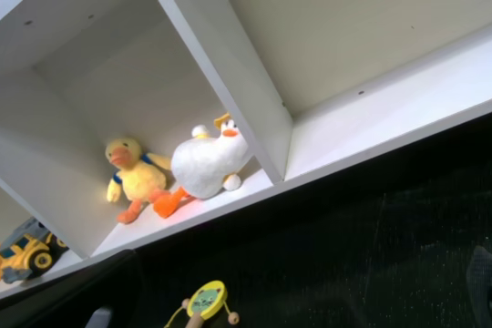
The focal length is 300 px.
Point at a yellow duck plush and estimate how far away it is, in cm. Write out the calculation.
Location: (138, 178)
Opposite edges: (136, 142), (139, 212)
Size in pixels = sqrt((139 - 136)^2 + (212 - 142)^2) = 70 px
True size: about 11.6 cm
Depth = focal length * true size / size in pixels = 300 * 11.6 / 70 = 49.7 cm
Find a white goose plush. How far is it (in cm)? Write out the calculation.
Location: (209, 158)
Opposite edges: (186, 141), (208, 197)
Size in pixels = sqrt((208 - 186)^2 + (197 - 141)^2) = 60 px
True size: about 7.5 cm
Depth = focal length * true size / size in pixels = 300 * 7.5 / 60 = 37.5 cm
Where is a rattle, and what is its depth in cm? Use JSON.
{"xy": [207, 302], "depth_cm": 35.1}
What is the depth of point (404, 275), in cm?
26.5
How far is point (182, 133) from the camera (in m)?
0.494
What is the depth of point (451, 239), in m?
0.272
